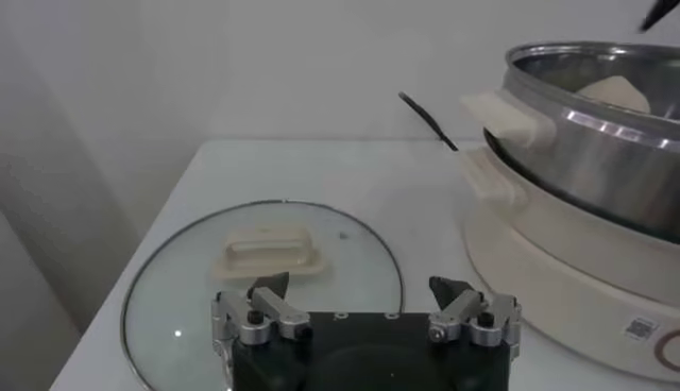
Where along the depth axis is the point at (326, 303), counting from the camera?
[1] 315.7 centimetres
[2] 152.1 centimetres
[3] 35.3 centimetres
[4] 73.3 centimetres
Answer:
3
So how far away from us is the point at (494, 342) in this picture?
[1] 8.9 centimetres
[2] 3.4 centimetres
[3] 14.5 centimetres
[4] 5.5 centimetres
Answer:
3
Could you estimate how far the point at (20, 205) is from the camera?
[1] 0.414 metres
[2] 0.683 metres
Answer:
2
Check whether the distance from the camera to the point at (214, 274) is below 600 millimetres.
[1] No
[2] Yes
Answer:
2
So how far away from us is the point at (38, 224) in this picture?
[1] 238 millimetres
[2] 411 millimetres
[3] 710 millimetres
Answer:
3
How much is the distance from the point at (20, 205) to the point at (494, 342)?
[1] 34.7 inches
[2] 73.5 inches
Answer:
1
